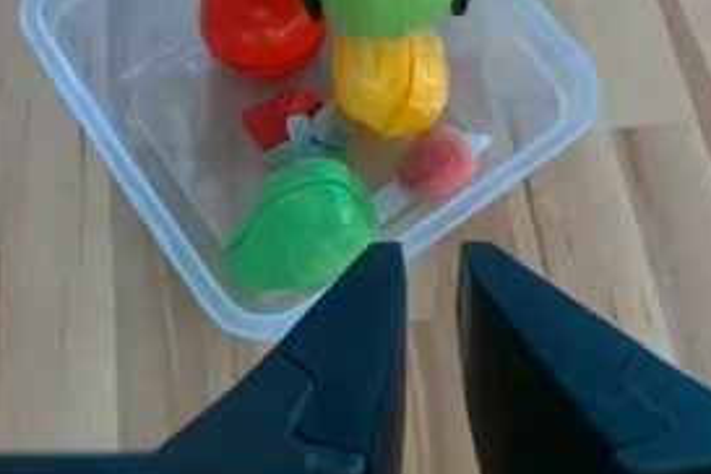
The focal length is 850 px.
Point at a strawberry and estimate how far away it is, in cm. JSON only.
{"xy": [269, 115], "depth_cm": 35.7}
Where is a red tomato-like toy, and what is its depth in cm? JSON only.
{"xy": [261, 37], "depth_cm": 34.6}
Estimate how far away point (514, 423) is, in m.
0.080
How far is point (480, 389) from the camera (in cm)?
9.2
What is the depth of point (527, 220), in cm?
36.6
